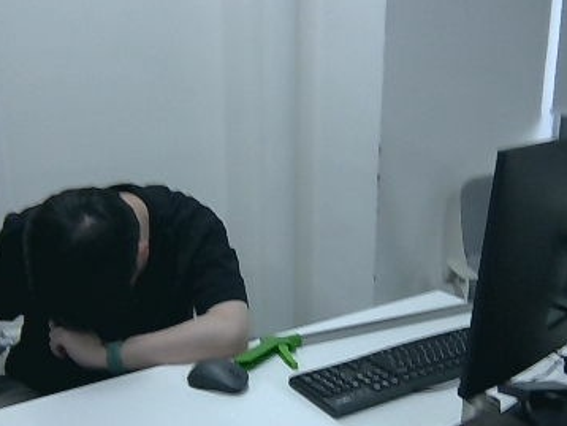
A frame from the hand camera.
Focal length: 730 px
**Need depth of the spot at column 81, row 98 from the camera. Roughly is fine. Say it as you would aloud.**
Two hundred thirty-one centimetres

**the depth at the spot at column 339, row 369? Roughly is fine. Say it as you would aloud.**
One hundred twenty-four centimetres

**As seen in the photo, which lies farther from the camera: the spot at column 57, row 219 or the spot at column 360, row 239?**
The spot at column 360, row 239

